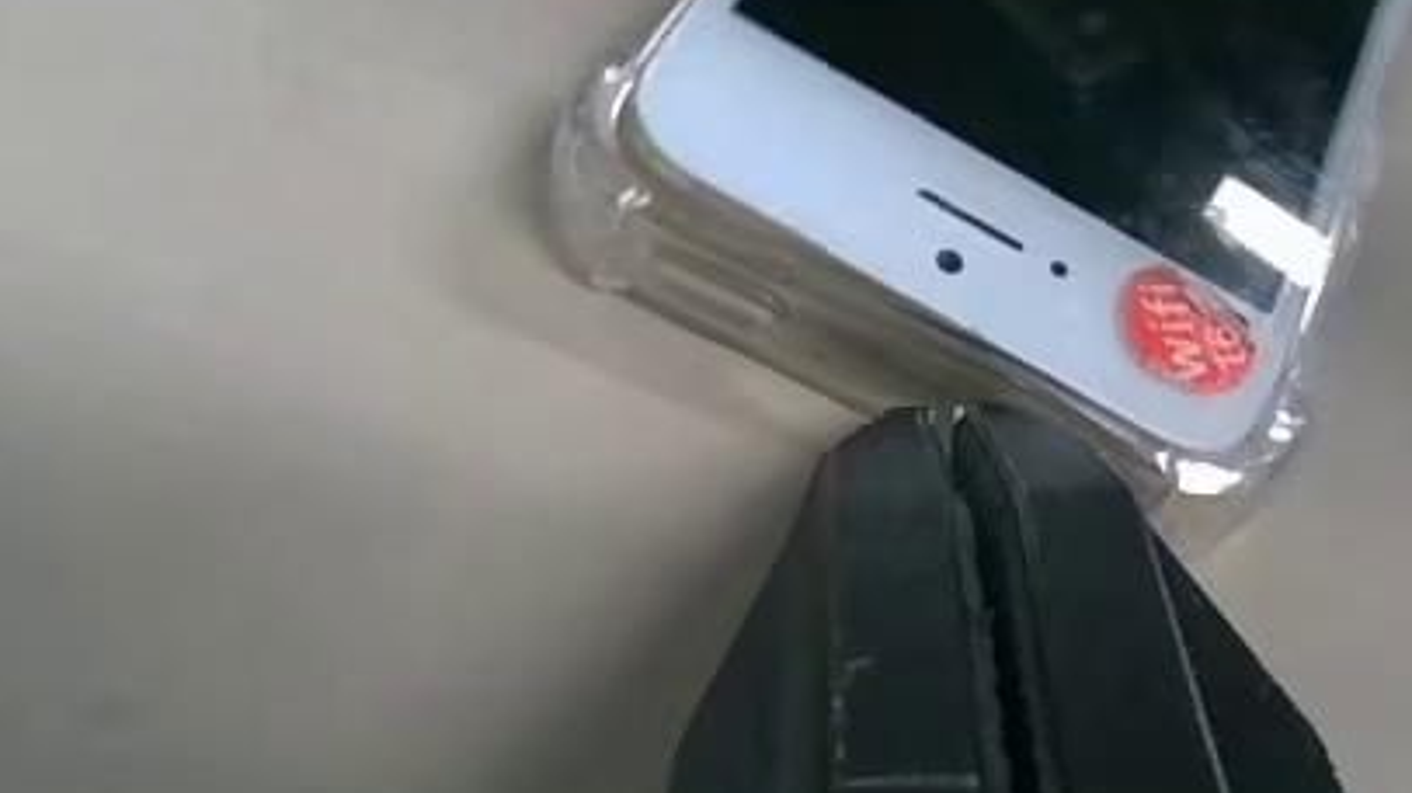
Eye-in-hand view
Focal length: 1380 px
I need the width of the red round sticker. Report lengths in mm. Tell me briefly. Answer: roughly 11 millimeters
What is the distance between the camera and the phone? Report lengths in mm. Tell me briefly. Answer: Roughly 116 millimeters.
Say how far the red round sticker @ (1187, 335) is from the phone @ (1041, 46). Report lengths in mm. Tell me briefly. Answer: 29 millimeters or so.
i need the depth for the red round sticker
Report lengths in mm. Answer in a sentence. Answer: I'd say 106 millimeters.
